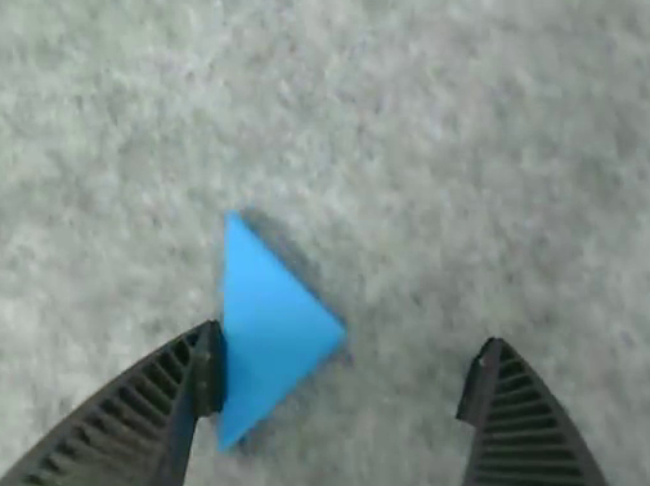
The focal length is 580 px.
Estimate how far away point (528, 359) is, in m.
0.115
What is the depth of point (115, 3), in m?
0.128
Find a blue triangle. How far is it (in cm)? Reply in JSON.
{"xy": [274, 325], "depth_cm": 11.7}
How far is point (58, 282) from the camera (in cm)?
12.3
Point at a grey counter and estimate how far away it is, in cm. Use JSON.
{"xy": [36, 97], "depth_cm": 12.8}
